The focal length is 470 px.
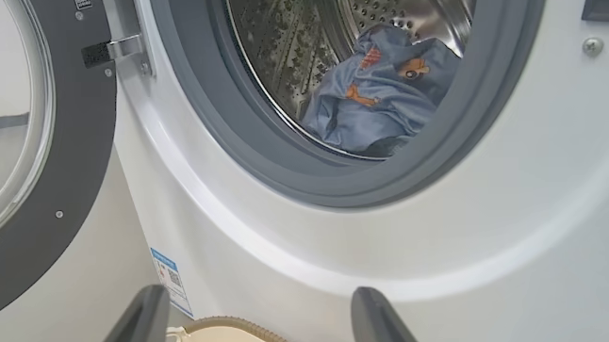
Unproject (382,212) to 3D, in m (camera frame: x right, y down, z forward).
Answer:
(0.058, 0.033, 0.370)

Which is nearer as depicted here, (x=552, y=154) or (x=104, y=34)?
(x=552, y=154)

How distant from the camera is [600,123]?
0.827 ft

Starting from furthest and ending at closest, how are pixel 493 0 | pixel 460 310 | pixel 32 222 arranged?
pixel 32 222
pixel 460 310
pixel 493 0

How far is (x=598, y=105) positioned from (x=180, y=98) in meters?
0.356

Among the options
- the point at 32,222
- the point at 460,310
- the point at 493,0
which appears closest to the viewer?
the point at 493,0

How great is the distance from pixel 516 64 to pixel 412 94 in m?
0.173

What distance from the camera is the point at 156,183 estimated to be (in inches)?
21.57

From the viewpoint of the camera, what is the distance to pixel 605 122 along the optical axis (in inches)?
9.84

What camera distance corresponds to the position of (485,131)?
296 mm

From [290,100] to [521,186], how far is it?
296mm

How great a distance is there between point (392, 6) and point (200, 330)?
504mm

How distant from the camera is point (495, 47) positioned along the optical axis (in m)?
0.273

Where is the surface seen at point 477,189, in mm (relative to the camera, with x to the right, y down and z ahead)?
(107, 13, 311)

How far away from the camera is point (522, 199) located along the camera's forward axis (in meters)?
0.292

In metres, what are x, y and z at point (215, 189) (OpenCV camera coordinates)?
(-0.098, 0.020, 0.502)

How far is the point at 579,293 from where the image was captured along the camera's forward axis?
27.2cm

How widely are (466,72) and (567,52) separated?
0.163 feet

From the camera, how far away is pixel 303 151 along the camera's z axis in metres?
0.469

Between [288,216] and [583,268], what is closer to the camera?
[583,268]

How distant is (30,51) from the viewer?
1.400ft

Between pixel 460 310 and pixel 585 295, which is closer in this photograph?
pixel 585 295

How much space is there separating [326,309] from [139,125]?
0.956 ft
